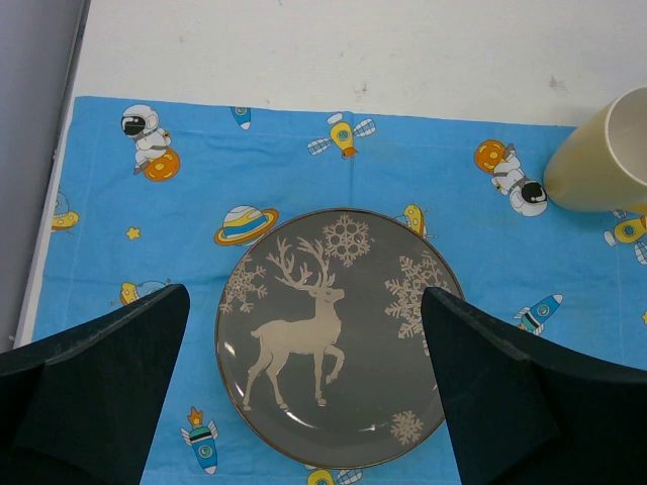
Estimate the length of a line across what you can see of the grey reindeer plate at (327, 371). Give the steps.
Actual span ≈ 21.1 cm
Opposite edges: (315, 465), (353, 210)
Apparent span = √((353 - 315)² + (465 - 210)²) = 258 px
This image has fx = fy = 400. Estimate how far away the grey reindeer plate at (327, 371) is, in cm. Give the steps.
Distance from the camera = focal length × actual span / apparent span = 400 × 21.1 / 258 = 32.7 cm
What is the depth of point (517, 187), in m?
0.371
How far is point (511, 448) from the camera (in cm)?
8.1
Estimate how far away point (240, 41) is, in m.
0.396
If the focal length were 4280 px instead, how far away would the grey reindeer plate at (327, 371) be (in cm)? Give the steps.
Distance from the camera = focal length × actual span / apparent span = 4280 × 21.1 / 258 = 350.0 cm
